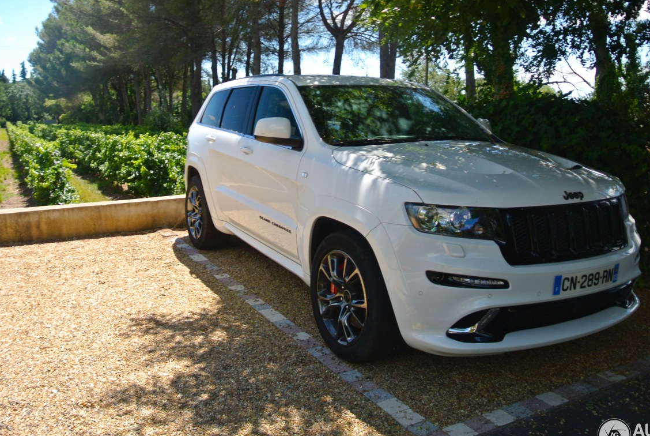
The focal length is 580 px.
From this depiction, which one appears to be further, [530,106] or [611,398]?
[530,106]

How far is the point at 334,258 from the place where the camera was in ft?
12.9

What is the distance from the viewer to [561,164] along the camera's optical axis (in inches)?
162

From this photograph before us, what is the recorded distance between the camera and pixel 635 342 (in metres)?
4.33

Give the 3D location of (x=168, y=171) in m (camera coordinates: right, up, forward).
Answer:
(-2.81, 0.83, 10.40)

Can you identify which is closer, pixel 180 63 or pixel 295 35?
pixel 295 35

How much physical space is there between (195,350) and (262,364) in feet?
1.85

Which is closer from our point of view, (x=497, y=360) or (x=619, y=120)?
(x=497, y=360)

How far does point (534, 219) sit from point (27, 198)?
12.4 metres

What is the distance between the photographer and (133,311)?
4.94 meters

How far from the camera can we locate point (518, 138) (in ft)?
20.2

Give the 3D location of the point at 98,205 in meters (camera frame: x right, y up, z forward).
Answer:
(-3.01, 0.16, 7.68)

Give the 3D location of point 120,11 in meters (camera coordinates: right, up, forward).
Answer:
(-12.10, 12.16, 34.03)

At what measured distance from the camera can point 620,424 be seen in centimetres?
321

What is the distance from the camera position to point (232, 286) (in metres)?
5.61

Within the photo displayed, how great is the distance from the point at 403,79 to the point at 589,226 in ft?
8.60

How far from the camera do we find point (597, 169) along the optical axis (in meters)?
5.58

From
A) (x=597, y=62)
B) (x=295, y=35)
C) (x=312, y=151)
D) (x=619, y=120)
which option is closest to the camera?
(x=312, y=151)

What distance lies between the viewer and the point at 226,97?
244 inches

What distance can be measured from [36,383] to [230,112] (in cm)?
323

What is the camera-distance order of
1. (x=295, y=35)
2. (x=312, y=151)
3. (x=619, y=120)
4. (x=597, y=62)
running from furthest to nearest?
(x=295, y=35) > (x=597, y=62) > (x=619, y=120) > (x=312, y=151)

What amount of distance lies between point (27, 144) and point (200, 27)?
1067 cm

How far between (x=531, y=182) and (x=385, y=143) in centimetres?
116
